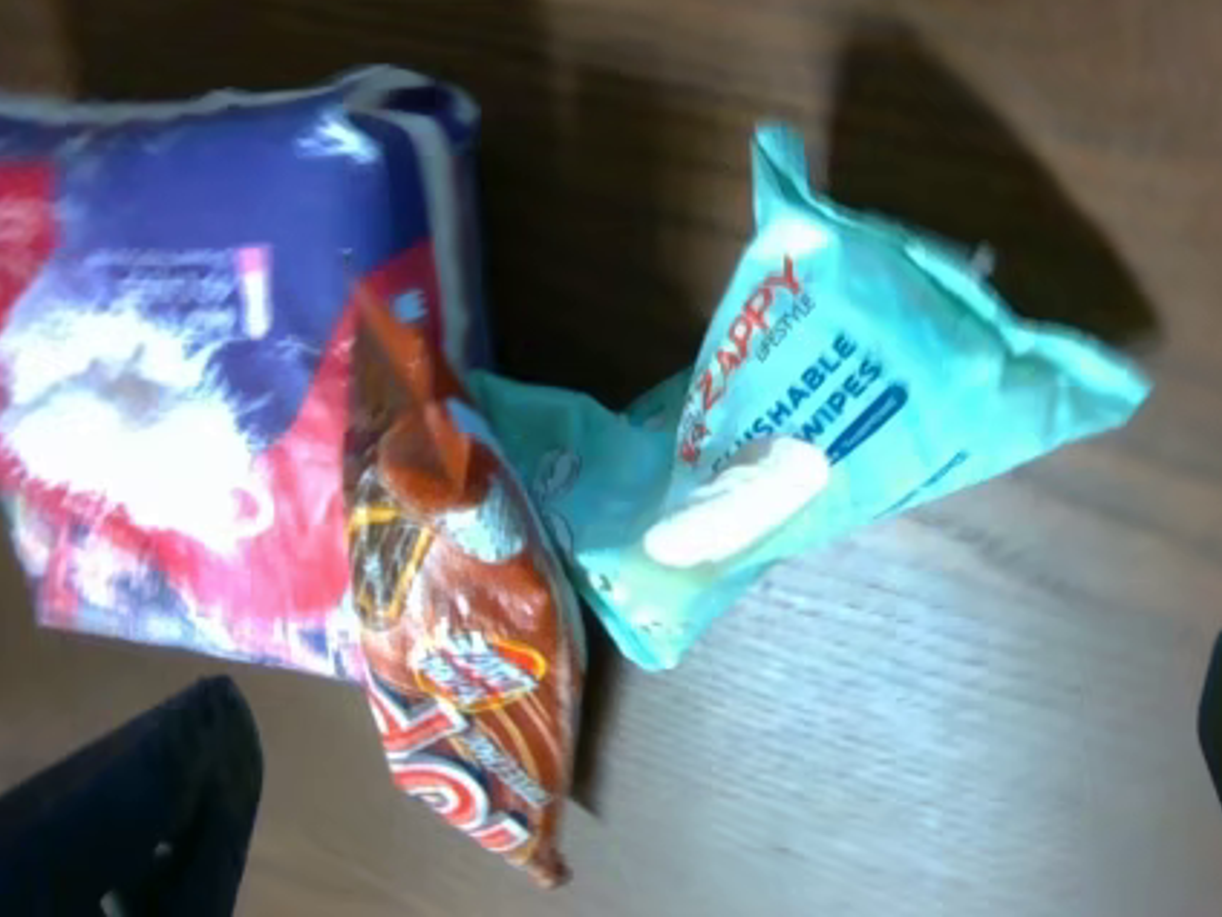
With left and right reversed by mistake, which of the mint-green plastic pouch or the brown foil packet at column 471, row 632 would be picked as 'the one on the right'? the brown foil packet
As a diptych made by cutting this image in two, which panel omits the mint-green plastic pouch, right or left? left
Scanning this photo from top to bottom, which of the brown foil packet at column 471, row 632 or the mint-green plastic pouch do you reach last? the brown foil packet
